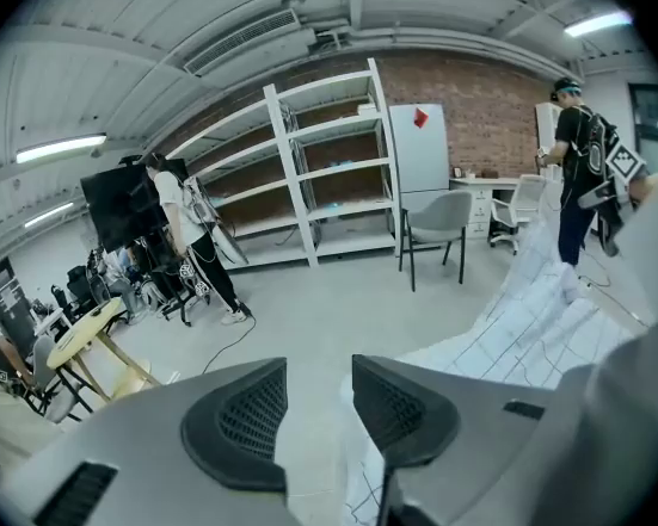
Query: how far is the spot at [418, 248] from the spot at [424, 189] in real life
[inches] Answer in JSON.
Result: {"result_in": 26.7}
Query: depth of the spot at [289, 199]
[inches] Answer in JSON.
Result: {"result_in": 92.5}
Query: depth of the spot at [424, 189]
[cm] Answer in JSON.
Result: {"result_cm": 162.6}
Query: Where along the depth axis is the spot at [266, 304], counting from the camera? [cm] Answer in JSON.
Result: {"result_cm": 157.6}
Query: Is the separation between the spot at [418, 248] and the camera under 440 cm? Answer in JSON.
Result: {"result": true}
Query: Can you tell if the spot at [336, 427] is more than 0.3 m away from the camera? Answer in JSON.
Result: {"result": true}
